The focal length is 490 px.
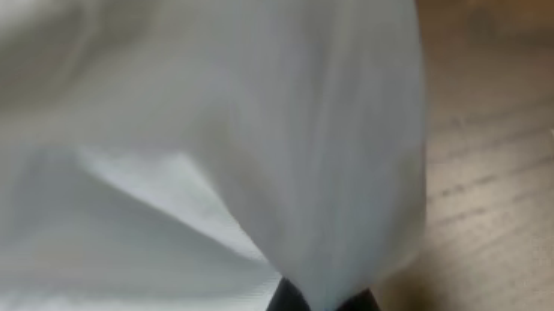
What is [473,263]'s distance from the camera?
0.248m

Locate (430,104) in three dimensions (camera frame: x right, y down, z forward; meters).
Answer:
(0.069, -0.023, 0.213)

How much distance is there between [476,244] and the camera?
24.2cm

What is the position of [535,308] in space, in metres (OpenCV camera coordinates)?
(0.138, 0.082, 0.254)

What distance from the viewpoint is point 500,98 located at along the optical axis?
0.673 feet

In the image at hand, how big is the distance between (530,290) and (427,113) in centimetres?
11.5

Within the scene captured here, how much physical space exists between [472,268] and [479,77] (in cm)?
10.4

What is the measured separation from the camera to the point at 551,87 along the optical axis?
19.8cm

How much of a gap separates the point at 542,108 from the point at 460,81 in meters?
0.038

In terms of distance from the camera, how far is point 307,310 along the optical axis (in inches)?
2.93

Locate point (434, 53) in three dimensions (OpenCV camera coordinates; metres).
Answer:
(0.068, -0.044, 0.202)

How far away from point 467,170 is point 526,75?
5.2cm

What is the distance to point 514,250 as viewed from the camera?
0.786 ft

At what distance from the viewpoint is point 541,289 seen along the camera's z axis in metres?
0.247

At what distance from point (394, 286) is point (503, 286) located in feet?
0.187

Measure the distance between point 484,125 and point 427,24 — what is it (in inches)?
2.11

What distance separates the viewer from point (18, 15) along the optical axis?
0.226m

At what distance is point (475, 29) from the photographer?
19.4 cm
